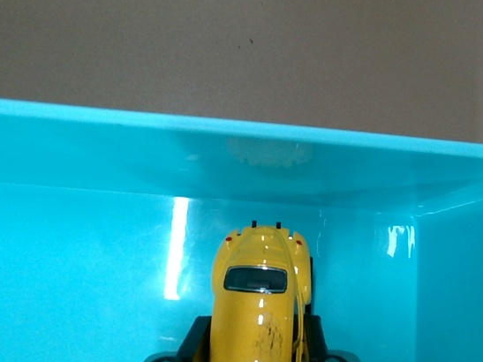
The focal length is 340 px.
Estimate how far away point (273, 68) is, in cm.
20.7
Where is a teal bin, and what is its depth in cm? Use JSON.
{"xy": [431, 236], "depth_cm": 18.7}
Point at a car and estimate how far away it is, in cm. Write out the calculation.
Location: (260, 276)
Edge pixels: (212, 316), (303, 319)
Apparent size = √((303 − 212)² + (319 − 316)²) = 91 px
Actual size ≈ 3.9 cm
Depth = focal length × actual size / apparent size = 340 × 3.9 / 91 = 14.6 cm
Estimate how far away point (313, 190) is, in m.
0.160
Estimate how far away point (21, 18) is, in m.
0.196
